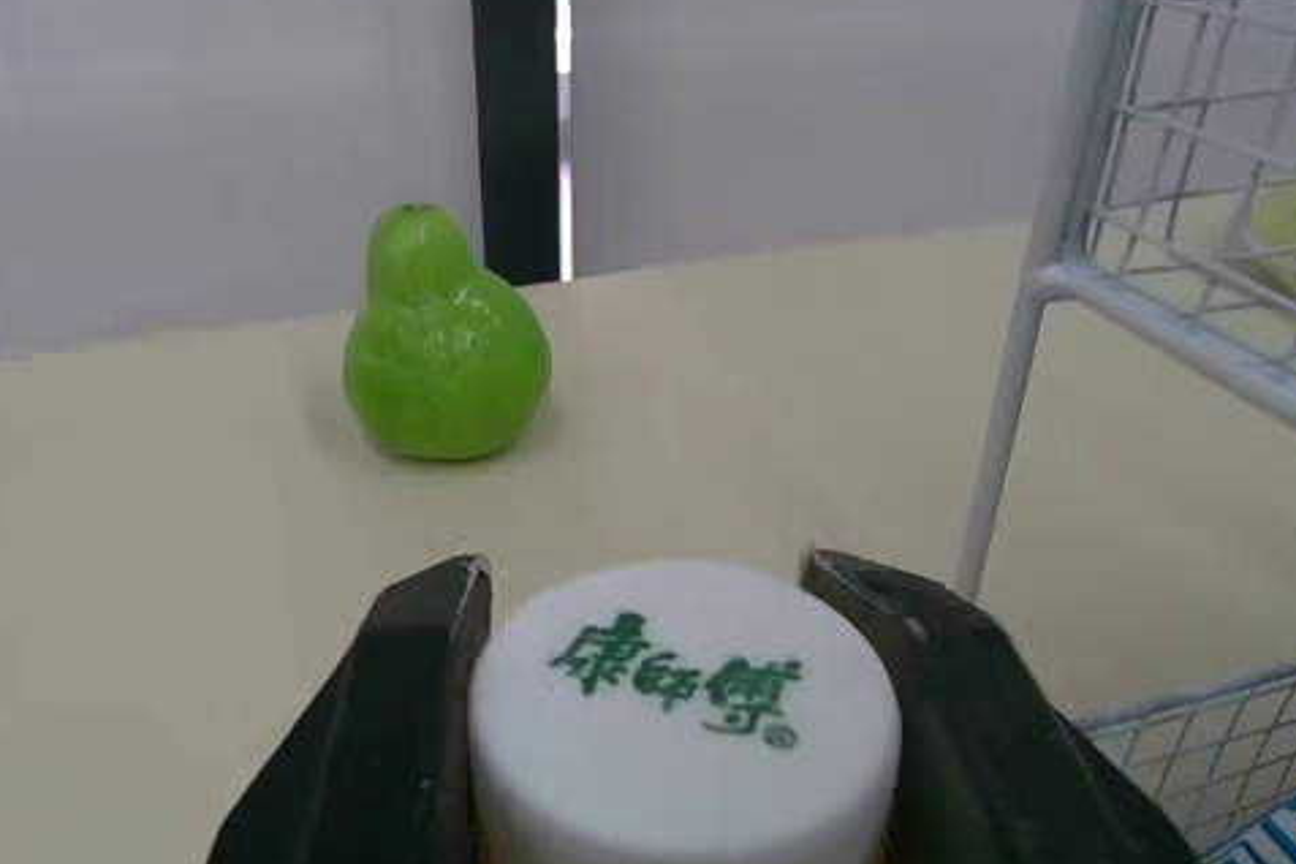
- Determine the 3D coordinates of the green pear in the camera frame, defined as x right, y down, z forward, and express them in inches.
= (-1.5, -1.9, 14.2)
